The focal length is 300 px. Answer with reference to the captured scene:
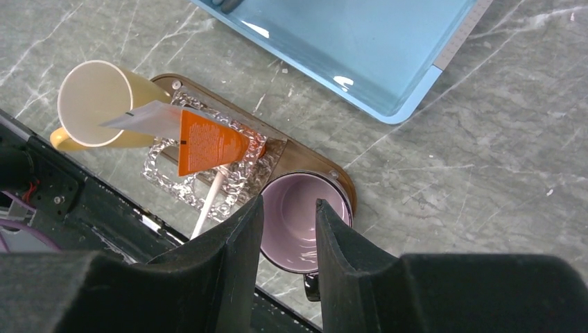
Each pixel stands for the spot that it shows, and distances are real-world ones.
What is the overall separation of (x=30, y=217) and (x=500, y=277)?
1.975ft

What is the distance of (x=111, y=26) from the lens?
0.417m

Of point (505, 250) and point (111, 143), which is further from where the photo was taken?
point (505, 250)

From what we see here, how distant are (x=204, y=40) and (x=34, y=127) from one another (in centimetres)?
29.9

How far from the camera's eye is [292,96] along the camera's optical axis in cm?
37.3

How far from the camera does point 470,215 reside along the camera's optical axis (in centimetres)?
34.0

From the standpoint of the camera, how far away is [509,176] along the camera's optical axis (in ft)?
1.087

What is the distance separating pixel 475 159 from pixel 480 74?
95 mm

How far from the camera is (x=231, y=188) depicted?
0.278 m

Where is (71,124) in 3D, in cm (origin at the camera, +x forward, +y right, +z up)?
(28.5, -21.9, 3.9)

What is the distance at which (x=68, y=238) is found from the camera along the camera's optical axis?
436 mm

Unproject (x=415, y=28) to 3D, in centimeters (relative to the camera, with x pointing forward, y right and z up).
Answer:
(34.2, 13.3, 15.6)

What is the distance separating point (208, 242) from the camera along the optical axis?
88 millimetres

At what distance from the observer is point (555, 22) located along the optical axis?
1.044 feet

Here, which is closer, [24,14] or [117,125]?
[117,125]

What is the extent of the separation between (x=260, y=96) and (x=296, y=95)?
46 mm

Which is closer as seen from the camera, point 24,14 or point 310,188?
point 310,188

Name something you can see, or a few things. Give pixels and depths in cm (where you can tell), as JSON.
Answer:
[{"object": "purple cup", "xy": [305, 222], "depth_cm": 34.6}, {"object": "glass dish", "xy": [239, 182]}, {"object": "white toothbrush", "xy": [208, 200], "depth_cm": 27.7}, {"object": "orange toothpaste", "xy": [208, 142], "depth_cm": 23.2}, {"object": "yellow cup", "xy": [93, 104], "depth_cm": 30.9}]
